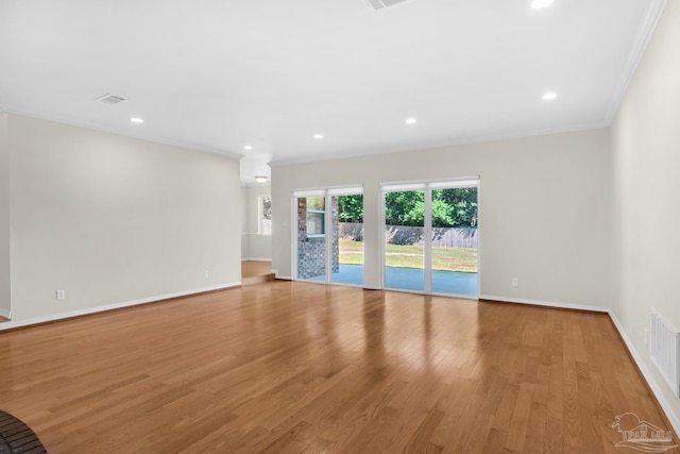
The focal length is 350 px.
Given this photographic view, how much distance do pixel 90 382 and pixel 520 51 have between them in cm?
452

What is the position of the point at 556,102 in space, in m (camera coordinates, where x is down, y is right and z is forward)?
(-1.50, 2.61, 4.22)

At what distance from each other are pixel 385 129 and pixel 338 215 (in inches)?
103

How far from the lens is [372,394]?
8.55 feet

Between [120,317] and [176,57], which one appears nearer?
[176,57]

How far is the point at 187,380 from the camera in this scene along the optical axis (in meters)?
2.89

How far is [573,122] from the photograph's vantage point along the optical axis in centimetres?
503

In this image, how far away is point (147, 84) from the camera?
3641 mm

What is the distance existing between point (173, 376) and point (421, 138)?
4.94 m

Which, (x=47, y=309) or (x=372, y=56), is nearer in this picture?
(x=372, y=56)

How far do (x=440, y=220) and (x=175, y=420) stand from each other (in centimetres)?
514

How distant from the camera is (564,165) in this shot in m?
5.23

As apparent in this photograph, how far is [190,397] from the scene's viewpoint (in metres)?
2.59

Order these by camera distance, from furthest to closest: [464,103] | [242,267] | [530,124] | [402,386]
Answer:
1. [242,267]
2. [530,124]
3. [464,103]
4. [402,386]

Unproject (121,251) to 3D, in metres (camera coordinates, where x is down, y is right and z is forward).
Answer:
(0.37, -3.34, 5.35)

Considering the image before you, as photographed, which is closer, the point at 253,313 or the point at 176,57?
the point at 176,57

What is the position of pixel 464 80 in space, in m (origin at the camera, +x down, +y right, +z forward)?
(-1.49, 1.27, 3.56)

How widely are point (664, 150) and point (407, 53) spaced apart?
2.00 metres

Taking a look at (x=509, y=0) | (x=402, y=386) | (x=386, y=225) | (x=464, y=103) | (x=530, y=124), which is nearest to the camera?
(x=509, y=0)

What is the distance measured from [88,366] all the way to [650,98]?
5.25 metres

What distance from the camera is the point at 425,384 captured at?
2.78 metres

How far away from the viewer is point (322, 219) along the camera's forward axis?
7.79 m

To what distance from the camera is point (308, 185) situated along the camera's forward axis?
25.3 ft
